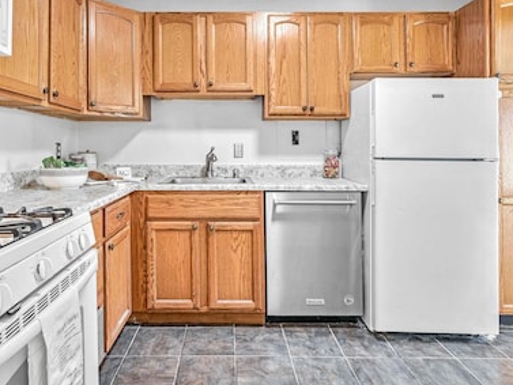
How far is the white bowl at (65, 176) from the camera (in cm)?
236.8
